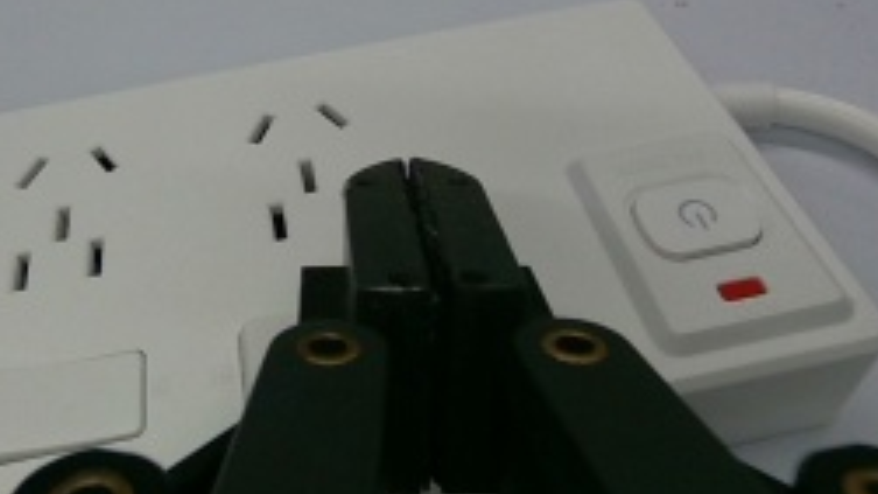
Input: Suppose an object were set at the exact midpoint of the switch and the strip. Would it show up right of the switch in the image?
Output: no
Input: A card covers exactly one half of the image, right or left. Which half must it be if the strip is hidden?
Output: left
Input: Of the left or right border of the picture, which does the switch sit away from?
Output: left
